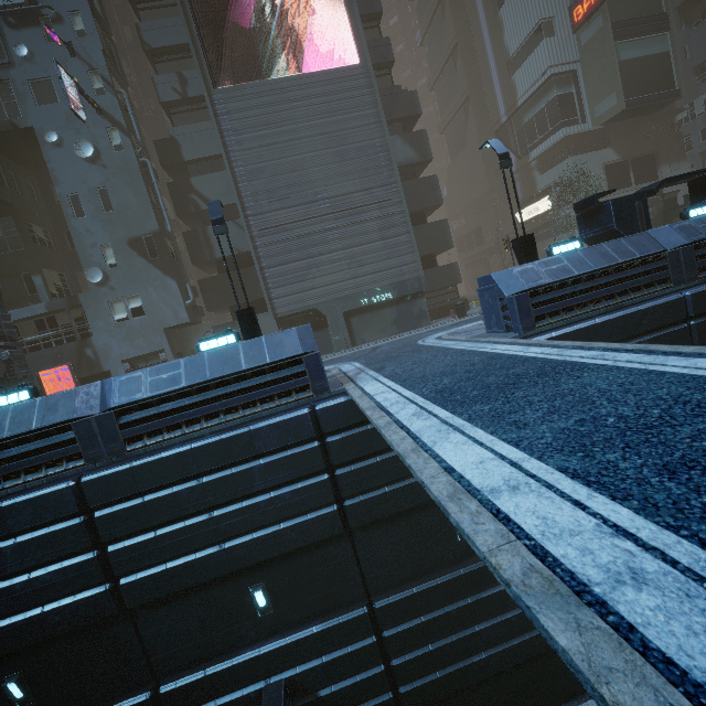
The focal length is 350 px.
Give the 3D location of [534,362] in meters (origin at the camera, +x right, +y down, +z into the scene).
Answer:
(3.68, 0.19, 7.17)

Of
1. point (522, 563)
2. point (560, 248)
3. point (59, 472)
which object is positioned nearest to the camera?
point (522, 563)

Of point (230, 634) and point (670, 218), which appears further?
point (670, 218)

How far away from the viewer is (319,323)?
833 inches

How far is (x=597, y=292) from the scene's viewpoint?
11.0 metres

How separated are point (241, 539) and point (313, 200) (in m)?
17.1

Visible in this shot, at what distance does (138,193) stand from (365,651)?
23.5 m

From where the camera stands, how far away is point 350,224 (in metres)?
20.5

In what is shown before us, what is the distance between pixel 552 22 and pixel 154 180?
117 feet

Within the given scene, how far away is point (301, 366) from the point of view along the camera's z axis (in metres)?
9.76

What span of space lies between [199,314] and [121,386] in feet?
44.5

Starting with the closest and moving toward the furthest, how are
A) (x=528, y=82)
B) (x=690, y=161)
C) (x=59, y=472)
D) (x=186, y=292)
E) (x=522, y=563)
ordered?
(x=522, y=563)
(x=59, y=472)
(x=186, y=292)
(x=528, y=82)
(x=690, y=161)

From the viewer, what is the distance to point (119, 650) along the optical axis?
9219mm

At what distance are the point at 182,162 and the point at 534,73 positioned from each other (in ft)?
105

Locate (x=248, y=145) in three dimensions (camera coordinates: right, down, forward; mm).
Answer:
(-5652, -11275, 19141)

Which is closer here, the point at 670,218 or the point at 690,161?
the point at 670,218

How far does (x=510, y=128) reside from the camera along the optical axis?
37.6 metres

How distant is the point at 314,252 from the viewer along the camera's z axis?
20.0m

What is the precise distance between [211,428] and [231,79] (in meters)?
41.2

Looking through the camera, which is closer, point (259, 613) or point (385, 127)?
point (259, 613)

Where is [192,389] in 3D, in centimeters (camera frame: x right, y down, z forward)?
(-423, 97, 931)

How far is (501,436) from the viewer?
4.30 m

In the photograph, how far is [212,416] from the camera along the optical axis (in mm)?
9633
